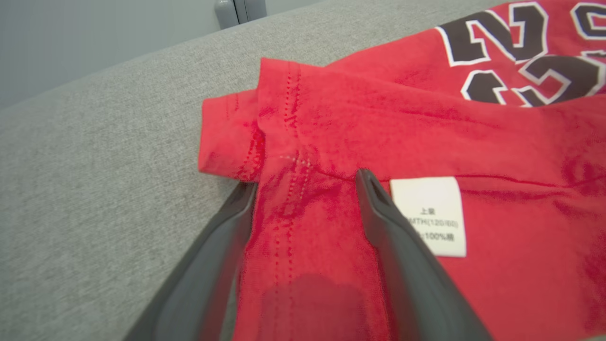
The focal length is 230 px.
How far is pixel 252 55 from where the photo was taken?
0.163m

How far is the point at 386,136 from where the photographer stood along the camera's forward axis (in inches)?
4.14

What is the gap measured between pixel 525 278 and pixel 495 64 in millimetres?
121

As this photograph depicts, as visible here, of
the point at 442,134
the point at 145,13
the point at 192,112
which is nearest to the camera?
the point at 442,134

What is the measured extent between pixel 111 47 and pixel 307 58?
0.470m

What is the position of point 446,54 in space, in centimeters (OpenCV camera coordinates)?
(8.3, -6.3, 13.1)

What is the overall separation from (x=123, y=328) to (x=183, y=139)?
0.084m

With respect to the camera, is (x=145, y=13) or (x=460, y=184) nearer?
(x=460, y=184)

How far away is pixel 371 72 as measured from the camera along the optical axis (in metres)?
0.122

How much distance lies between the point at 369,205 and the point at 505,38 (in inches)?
5.91

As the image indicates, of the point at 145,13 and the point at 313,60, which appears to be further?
the point at 145,13

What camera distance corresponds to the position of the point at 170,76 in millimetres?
154

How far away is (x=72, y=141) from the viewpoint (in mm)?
124

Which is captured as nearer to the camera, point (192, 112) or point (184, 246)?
point (184, 246)

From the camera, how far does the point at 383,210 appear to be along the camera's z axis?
7.9 cm

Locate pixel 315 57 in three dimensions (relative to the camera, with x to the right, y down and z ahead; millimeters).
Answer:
(8, -73, 158)

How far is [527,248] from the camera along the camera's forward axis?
82mm

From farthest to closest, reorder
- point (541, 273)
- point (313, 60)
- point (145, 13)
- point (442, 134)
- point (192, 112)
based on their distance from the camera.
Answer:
point (145, 13), point (313, 60), point (192, 112), point (442, 134), point (541, 273)

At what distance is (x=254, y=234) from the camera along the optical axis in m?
0.089

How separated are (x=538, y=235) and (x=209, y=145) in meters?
0.134

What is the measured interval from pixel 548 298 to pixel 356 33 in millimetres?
184

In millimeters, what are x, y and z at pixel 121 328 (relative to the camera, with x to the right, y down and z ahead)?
(-65, 59, 78)

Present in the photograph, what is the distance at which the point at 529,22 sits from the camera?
0.464 feet
